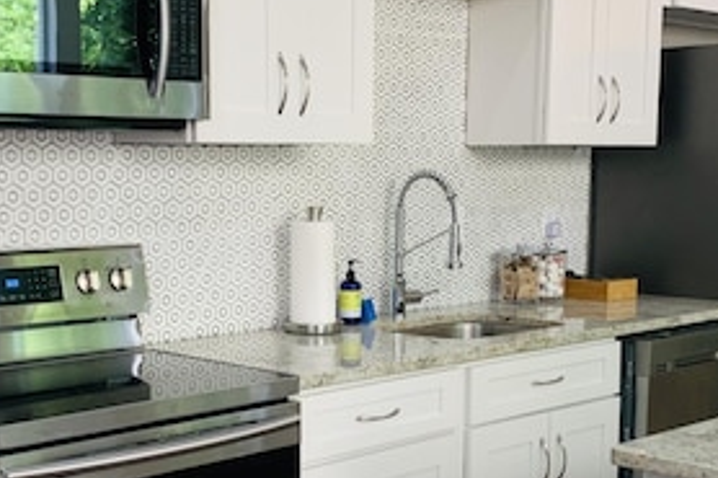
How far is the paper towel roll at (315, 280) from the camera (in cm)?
332.0
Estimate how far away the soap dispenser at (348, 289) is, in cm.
345.7
